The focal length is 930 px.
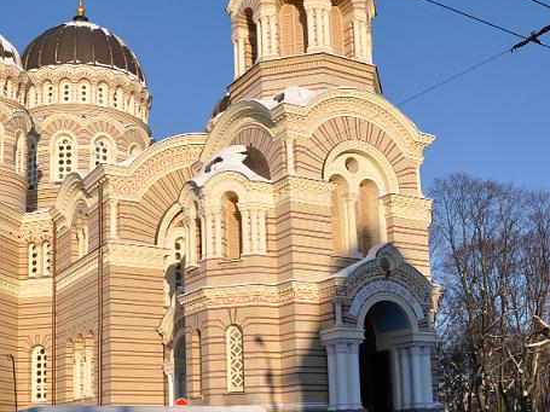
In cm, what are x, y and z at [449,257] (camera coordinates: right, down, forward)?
(815, 242, 4403)

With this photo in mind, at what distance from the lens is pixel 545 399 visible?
53.1 m

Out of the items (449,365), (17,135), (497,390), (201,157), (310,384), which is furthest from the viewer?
(449,365)

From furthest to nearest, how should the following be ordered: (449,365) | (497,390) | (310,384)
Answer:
(449,365) → (497,390) → (310,384)

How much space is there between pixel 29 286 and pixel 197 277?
1140 centimetres

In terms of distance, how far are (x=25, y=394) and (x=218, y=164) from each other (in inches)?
533

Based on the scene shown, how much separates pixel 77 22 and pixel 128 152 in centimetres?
728

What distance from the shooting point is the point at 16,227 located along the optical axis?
117 feet

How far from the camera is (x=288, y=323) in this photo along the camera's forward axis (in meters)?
25.3

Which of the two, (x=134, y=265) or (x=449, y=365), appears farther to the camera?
(x=449, y=365)

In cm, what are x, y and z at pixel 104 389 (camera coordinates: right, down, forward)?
(-549, 591, 3005)

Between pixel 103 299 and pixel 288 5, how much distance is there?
1145 cm

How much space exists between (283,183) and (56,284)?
504 inches

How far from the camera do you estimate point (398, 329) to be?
2634 cm

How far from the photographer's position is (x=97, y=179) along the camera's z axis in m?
31.7

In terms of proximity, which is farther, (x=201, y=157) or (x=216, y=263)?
(x=201, y=157)

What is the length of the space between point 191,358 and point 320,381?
12.2 ft

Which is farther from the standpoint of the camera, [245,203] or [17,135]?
[17,135]

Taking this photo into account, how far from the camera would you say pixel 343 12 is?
1199 inches

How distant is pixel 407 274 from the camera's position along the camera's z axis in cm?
2585

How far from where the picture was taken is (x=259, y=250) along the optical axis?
25.9m

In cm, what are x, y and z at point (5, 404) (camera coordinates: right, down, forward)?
(-977, 718, 3375)

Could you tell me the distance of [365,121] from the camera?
27865mm
